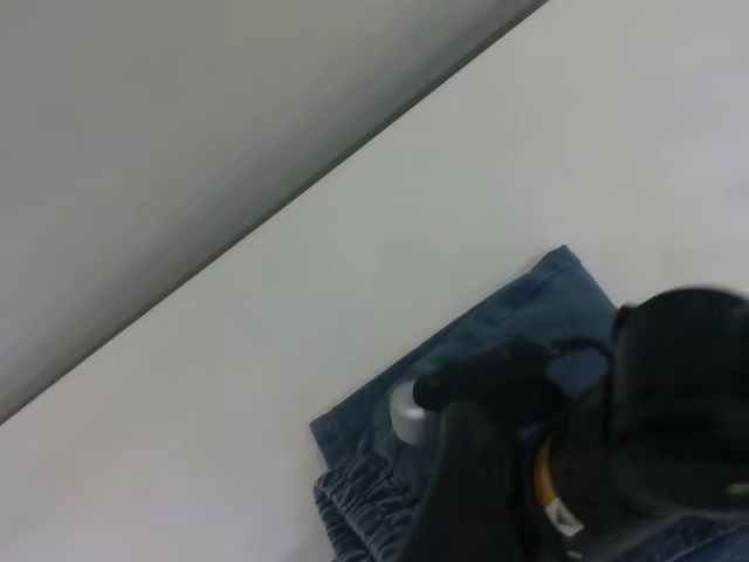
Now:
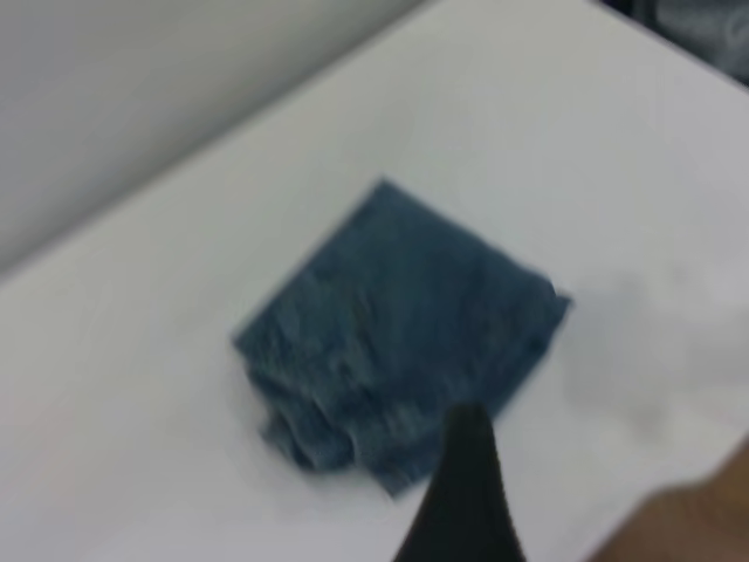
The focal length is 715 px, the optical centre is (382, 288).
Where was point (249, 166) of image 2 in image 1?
[307, 260]
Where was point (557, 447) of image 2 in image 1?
out of view
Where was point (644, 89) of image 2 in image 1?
out of view
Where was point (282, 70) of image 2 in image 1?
[350, 111]
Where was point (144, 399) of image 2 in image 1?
out of view
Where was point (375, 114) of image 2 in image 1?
[485, 178]
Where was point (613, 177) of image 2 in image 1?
out of view
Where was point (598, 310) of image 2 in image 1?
out of view
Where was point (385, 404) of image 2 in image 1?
out of view
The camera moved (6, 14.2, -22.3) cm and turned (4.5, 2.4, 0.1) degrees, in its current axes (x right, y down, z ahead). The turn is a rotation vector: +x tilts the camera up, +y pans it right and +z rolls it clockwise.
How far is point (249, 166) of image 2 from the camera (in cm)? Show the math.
Same point in image 1: (307, 260)
Lens distortion: small
Without the rotation = (307, 260) rotated by (-4.5, -2.4, -0.1) degrees = (277, 316)
Parallax in y = 316 - 166 = 150 px
Pixels from centre = 316 - 288 = 28 px
Depth = (focal length * move down - pixels from centre * move ahead) / parallax = (715 * 14.2 - 28 * (-22.3)) / 150 = (10153 - (-624.4)) / 150 = 10777.4 / 150 = 71.8 cm
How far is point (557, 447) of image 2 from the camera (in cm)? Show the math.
Same point in image 1: out of view, so can't triangulate
Depth ~ 56.0 cm
